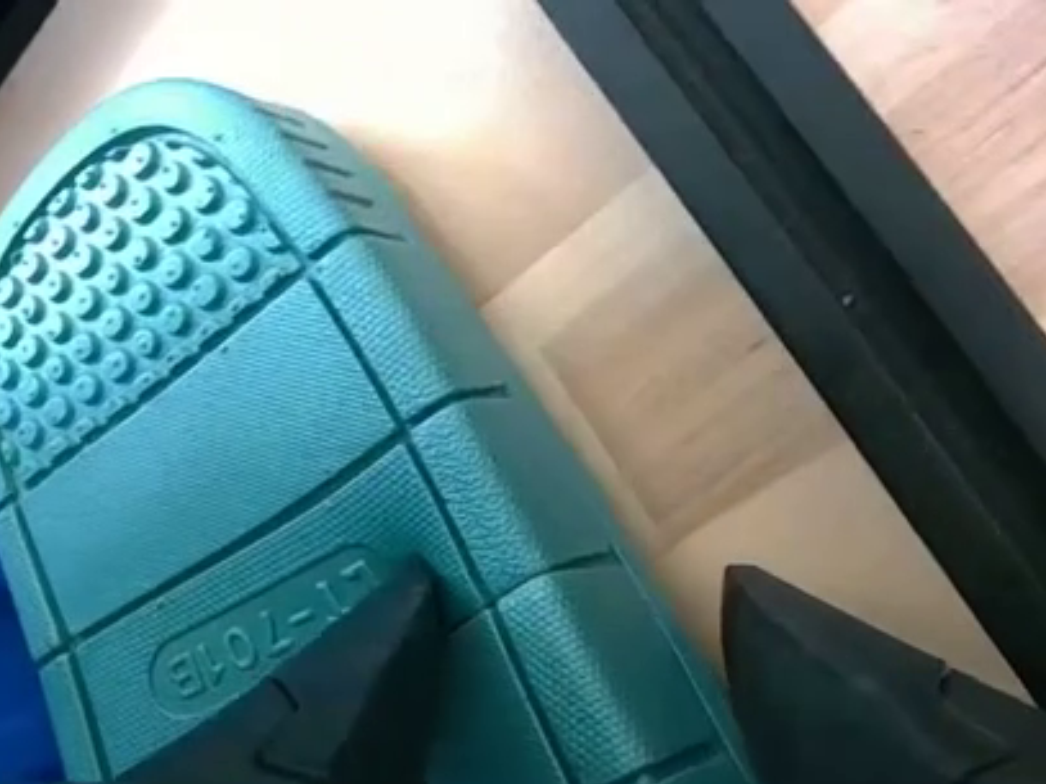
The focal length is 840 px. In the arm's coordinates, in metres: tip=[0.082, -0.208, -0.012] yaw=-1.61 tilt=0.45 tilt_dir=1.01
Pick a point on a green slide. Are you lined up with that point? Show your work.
Green slide: at (217, 487)
Going straight down, the gripper lands at: (607, 601)
Error right in the picture ≈ -0.051 m
Error up in the picture ≈ 0.014 m
Picture right, in the arm's axes = (cos(yaw), sin(yaw)) = (cos(-1.61), sin(-1.61)) = (-0.039, -0.999)
Picture up, in the arm's axes = (-sin(yaw), cos(yaw)) = (0.999, -0.039)
Move = error right · picture right + error up · picture up = -0.051 · (-0.039, -0.999) + 0.014 · (0.999, -0.039) = (0.016, 0.050) m
New position = tip + move = (0.082, -0.208) + (0.016, 0.050) = (0.098, -0.158) m
Length of the move = √(0.016² + 0.050²) = 0.052 m
Lined up (within 0.02 m)? 0.052 ≥ 0.02, so no
